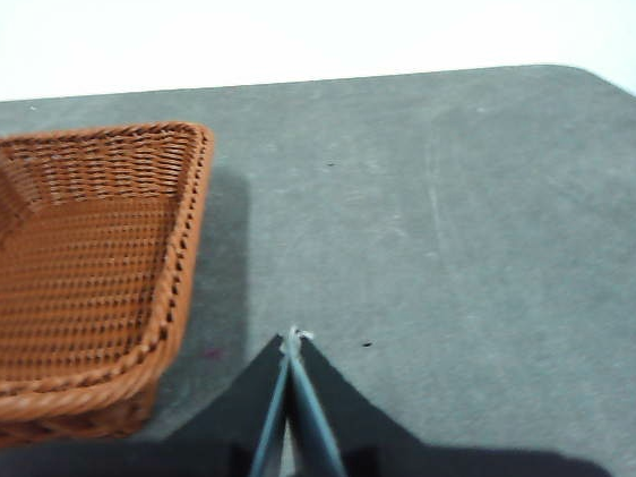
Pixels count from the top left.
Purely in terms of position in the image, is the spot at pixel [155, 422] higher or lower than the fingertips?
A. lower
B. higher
A. lower
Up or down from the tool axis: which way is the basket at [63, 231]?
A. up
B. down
B. down
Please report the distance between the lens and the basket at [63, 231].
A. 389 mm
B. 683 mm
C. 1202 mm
A. 389 mm
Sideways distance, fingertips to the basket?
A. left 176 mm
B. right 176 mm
A. left 176 mm
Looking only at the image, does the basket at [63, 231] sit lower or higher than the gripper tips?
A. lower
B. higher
B. higher
